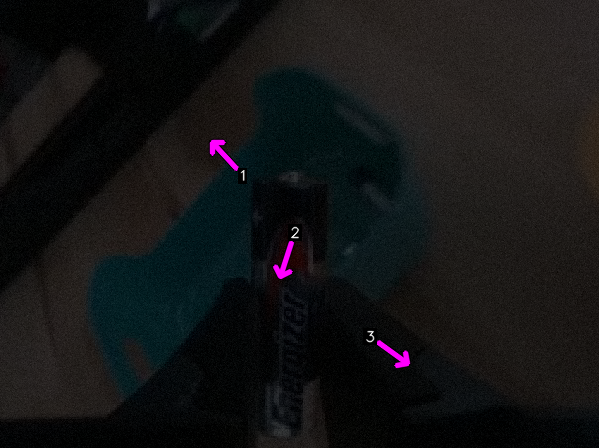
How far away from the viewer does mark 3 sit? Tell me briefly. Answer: The distance between the lens and mark 3 is 7.2 centimetres.
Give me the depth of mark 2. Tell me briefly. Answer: Mark 2 has a depth from the camera of 9.2 centimetres.
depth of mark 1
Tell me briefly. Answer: The distance from the camera to mark 1 is 34.3 centimetres.
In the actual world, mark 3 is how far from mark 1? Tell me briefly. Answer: The straight-line distance between mark 3 and mark 1 is 28.8 centimetres.
